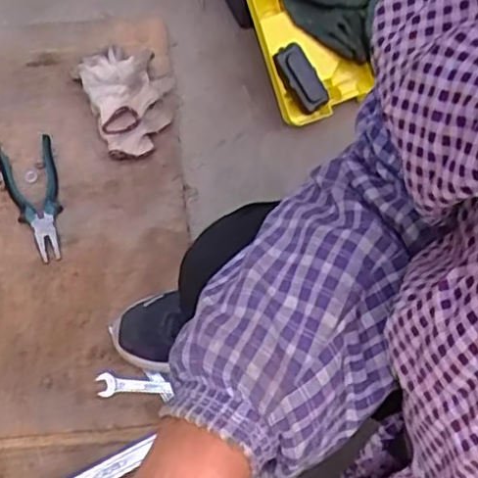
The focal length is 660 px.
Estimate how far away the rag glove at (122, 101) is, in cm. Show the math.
Opposite edges: (106, 48), (153, 150)
Actual size ≈ 17.5 cm
Size in pixels = √((153 - 106)² + (150 - 48)²) = 112 px
Depth = focal length × actual size / size in pixels = 660 × 17.5 / 112 = 103.1 cm
